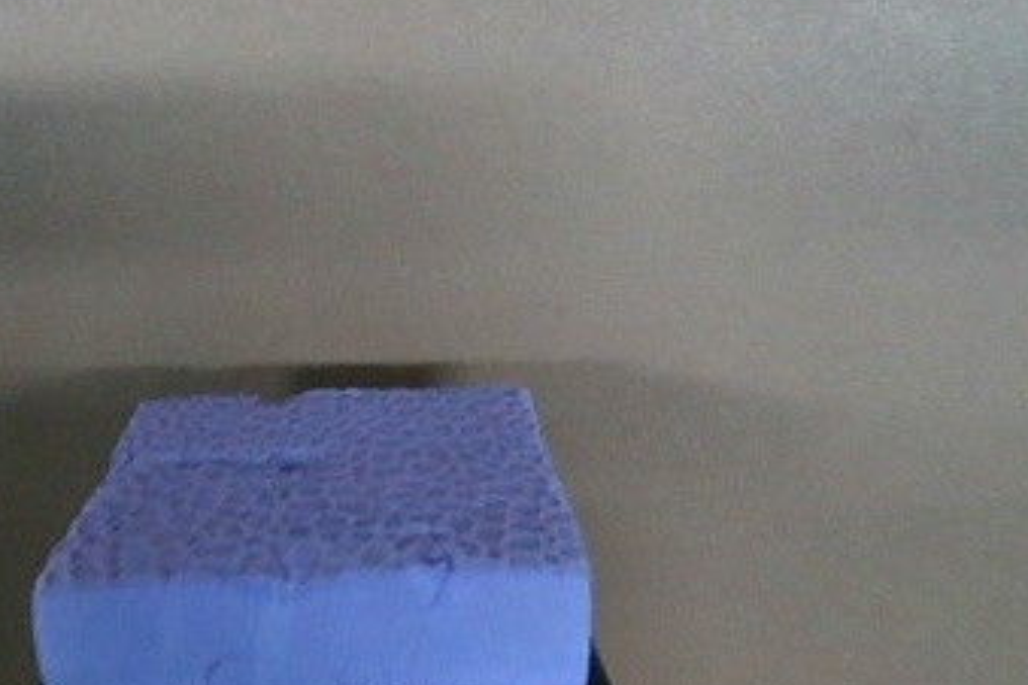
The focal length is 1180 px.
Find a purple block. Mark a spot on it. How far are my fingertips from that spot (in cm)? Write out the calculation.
Where the fingertips would meet: pixel (336, 650), depth ≈ 16.4 cm
Purple block: pixel (316, 619), depth ≈ 12.0 cm
Forward = object depth − fingertip depth = 12.0 − 16.4 = -4.4 cm
Right of the fingertips ≈ 0.1 cm
Down from the fingertips ≈ -1.9 cm
Total distance = √(forward² + right² + down²) = √((-4.4)² + 0.1² + (-1.9)²) = 4.8 cm
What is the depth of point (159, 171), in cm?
19.9
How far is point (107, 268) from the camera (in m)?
0.202
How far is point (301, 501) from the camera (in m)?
0.138
